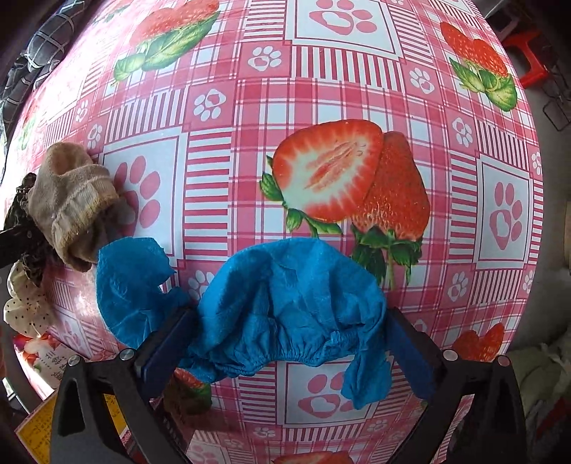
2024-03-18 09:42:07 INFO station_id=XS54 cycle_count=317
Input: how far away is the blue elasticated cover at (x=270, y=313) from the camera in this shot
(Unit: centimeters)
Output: Approximately 8.9 centimeters
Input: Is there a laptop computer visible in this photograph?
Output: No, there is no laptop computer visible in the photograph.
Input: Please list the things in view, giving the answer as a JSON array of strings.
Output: ["crumpled blue fabric item", "patterned tablecloth", "crumpled greyish-brown fabric item", "cream fabric item", "dark gripper fingers"]
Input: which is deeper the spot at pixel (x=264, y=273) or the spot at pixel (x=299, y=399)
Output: The spot at pixel (x=299, y=399)
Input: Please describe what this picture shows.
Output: The picture shows a crumpled blue fabric item lying on a pink and white tablecloth printed with strawberries and paw prints, with other crumpled fabric items at the left and dark gripper fingers at the lower edge.
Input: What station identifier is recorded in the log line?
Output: The identifier is XS54.
